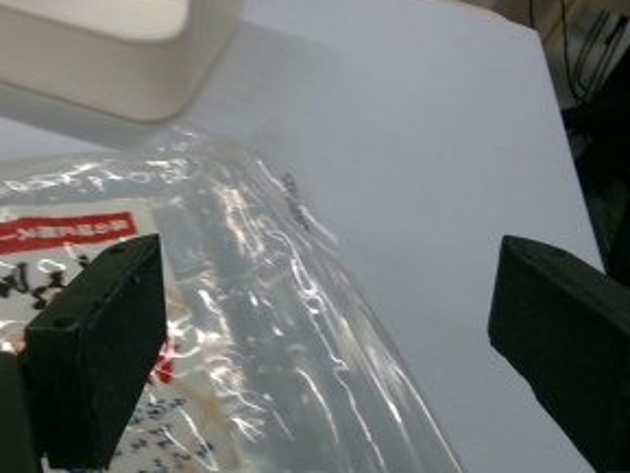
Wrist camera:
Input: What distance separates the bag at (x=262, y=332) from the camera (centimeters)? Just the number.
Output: 17.2
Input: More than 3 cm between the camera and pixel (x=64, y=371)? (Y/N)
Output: Y.
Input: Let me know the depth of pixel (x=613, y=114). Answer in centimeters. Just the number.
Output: 108.3
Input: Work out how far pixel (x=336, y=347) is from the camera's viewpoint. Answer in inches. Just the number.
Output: 6.9
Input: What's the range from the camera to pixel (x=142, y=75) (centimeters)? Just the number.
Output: 19.4
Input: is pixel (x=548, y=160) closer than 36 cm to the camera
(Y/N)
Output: Y.
